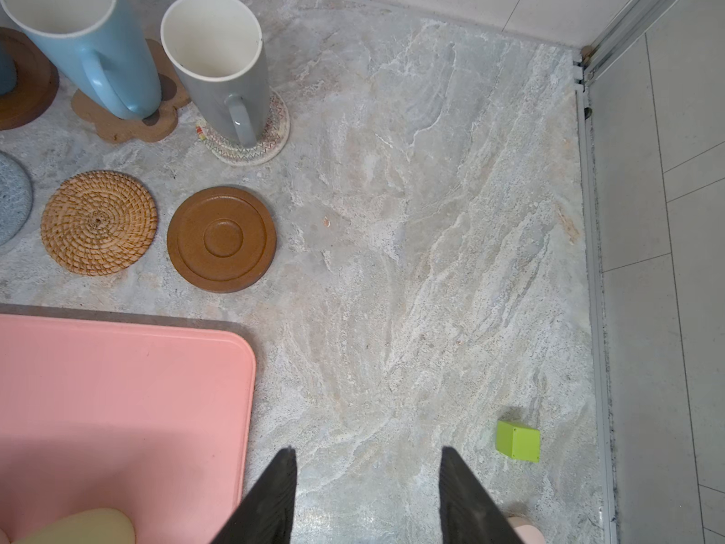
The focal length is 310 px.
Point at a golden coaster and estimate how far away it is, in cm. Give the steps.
Location: (100, 211)
Edge pixels: (99, 171), (99, 275)
Size in the image = 275 − 171 = 104 px
Real size ≈ 10.7 cm
Distance from the camera = focal length × real size / size in the image = 310 × 10.7 / 104 = 31.9 cm
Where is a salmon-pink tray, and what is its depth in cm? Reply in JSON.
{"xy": [88, 413], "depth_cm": 29.1}
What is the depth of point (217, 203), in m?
0.334
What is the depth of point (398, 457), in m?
0.324
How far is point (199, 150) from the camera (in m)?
0.353
